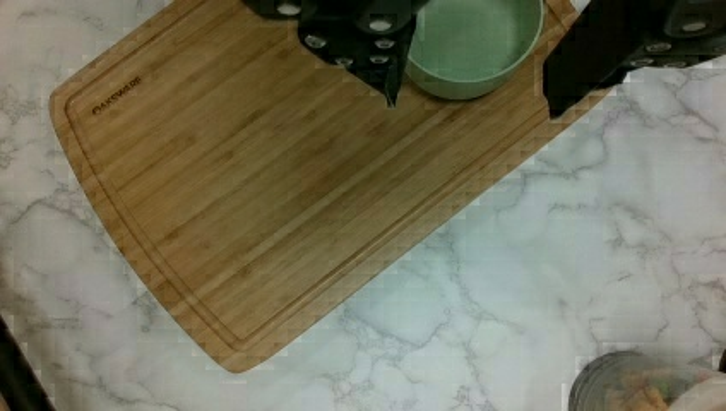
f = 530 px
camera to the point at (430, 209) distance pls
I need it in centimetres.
It's 42.6 centimeters away.
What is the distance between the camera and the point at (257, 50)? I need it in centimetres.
Its depth is about 44.4 centimeters.
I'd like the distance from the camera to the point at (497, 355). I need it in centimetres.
About 42.1 centimeters.
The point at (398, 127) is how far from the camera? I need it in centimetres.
Close to 43.0 centimeters.
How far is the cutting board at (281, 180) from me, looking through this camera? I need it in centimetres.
Maybe 42.8 centimeters.
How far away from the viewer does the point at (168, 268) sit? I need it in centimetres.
Maybe 42.2 centimeters.
